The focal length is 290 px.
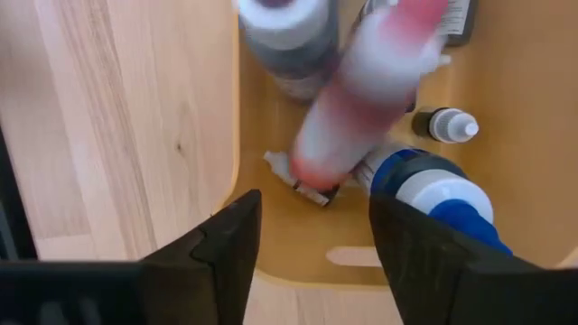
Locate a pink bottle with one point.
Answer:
(362, 99)

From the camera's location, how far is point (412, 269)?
0.079 metres

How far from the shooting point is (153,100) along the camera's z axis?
0.185m

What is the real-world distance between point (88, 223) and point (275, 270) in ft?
0.516

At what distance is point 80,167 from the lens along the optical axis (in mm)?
195

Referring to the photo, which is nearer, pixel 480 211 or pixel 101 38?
pixel 480 211

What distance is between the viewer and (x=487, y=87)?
0.156 metres

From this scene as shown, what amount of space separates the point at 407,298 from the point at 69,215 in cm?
22.0

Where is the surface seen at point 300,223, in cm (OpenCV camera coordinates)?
(0.7, 3.3, 15.9)

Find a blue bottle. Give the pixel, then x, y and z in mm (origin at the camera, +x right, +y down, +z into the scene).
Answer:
[437,195], at (46, 10, 90)

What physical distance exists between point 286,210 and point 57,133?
0.163 metres

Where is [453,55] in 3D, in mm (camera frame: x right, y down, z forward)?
(96, -62, 167)

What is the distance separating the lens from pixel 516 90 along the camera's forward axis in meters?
0.141

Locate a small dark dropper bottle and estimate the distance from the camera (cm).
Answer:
(448, 125), 14.5 cm

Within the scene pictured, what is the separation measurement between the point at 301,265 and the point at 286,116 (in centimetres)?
9.0

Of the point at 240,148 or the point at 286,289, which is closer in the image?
the point at 240,148

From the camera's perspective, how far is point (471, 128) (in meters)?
0.137

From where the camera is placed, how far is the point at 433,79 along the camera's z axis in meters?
0.171

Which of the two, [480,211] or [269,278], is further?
[269,278]

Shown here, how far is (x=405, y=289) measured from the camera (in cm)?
8.3
